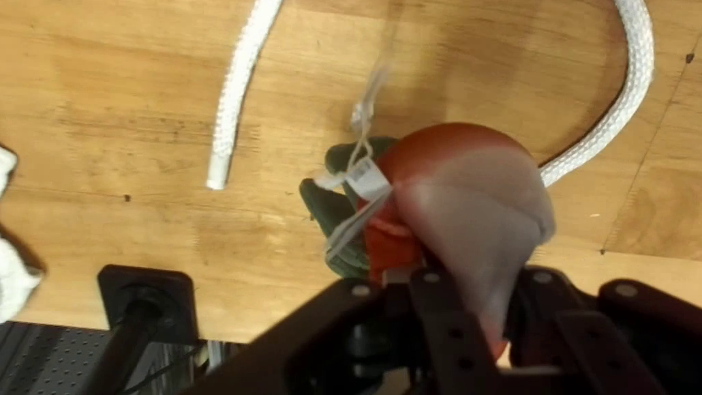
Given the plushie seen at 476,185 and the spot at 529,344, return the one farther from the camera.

the plushie seen at 476,185

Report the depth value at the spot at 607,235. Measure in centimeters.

37.3 centimeters

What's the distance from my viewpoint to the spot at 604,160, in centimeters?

33.9 centimeters

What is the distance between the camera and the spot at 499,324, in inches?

5.2 inches

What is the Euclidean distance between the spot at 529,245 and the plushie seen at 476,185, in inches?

0.9 inches

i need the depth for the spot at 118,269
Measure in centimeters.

41.7 centimeters

